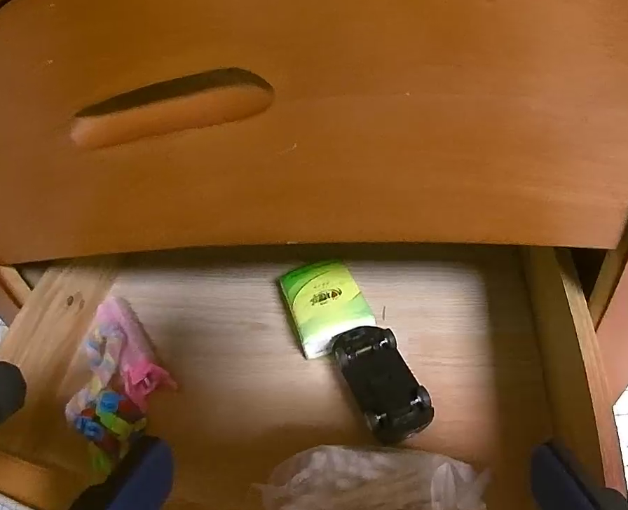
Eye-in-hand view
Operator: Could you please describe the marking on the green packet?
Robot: It has a dark printed logo on a lighter yellow-green area.
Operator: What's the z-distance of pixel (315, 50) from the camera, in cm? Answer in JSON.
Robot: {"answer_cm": 13.1}
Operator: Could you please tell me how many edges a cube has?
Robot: A cube has twelve edges.
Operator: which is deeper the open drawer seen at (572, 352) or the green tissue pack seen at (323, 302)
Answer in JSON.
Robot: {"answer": "green tissue pack"}
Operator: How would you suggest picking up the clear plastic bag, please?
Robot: Gently pinch a loose fold.
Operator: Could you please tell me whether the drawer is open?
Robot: Yes, the drawer is open and its contents are visible.
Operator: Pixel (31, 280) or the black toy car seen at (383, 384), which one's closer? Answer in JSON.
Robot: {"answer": "black toy car seen at (383, 384)"}
